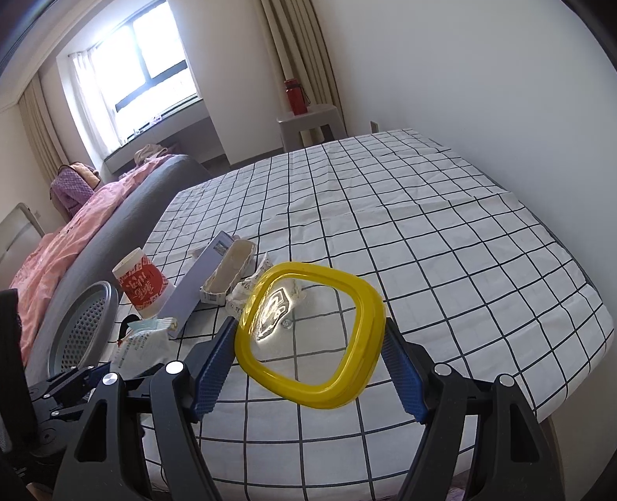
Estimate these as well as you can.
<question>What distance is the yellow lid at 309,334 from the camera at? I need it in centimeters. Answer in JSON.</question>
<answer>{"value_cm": 21.1}</answer>
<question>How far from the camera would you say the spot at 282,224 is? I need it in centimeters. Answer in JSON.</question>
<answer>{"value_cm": 35.1}</answer>
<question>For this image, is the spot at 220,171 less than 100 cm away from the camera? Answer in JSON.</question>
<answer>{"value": false}</answer>
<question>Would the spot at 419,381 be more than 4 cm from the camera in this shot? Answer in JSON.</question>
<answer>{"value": true}</answer>
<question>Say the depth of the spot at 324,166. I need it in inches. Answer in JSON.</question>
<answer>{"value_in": 18.9}</answer>
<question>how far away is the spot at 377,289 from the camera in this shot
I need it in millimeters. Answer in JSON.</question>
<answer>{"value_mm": 229}</answer>
